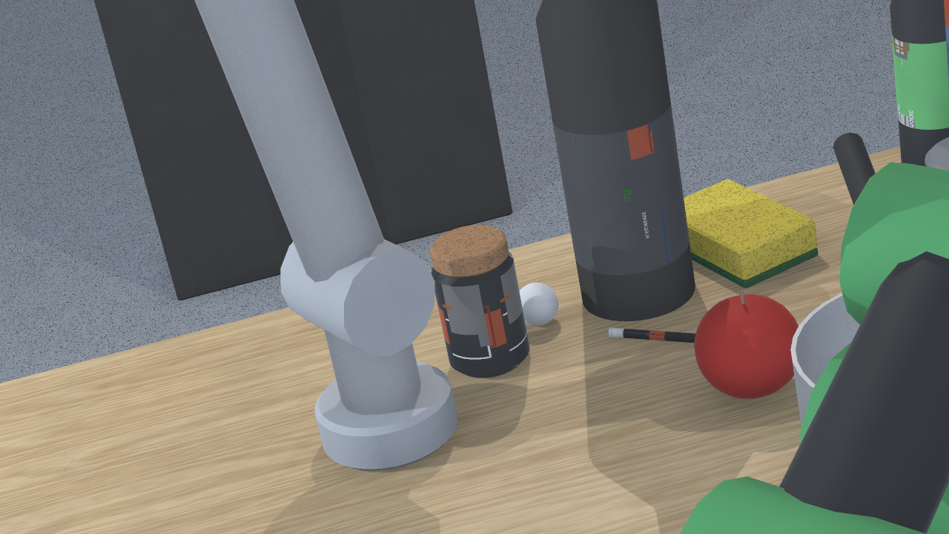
The range from the camera to the jar at (479, 301) is 1.33 metres.
The real-world distance between the spot at pixel (944, 349) and the spot at pixel (113, 41) is approximately 2.21 metres.
In the comparison between the spot at pixel (726, 366) and the spot at pixel (113, 41), the closer to the camera is the spot at pixel (726, 366).
